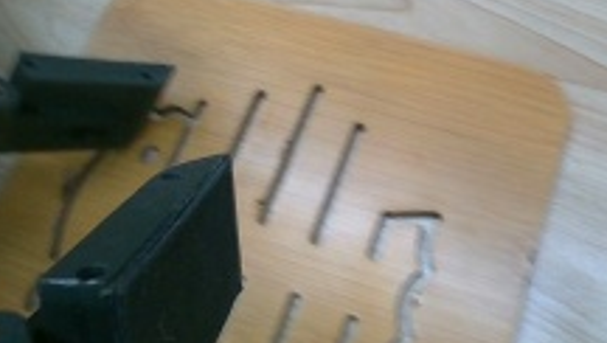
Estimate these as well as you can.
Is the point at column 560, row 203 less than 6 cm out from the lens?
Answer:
no
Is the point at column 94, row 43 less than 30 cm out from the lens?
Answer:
yes
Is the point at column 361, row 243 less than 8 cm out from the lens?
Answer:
no
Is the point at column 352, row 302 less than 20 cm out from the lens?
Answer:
yes
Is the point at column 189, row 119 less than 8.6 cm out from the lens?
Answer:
no
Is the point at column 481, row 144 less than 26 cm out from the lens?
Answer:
yes
